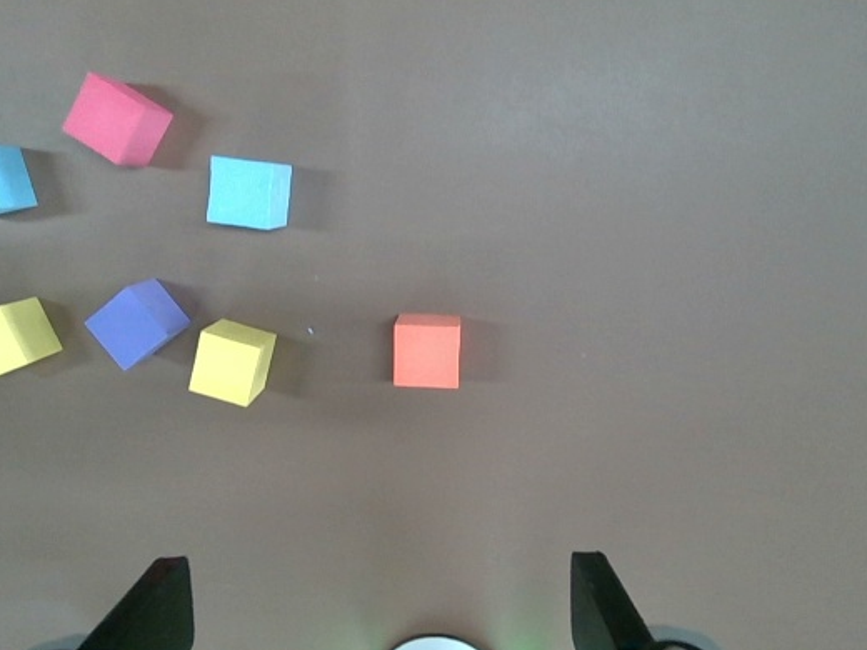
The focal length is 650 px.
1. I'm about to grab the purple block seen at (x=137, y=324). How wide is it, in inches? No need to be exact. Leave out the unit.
3
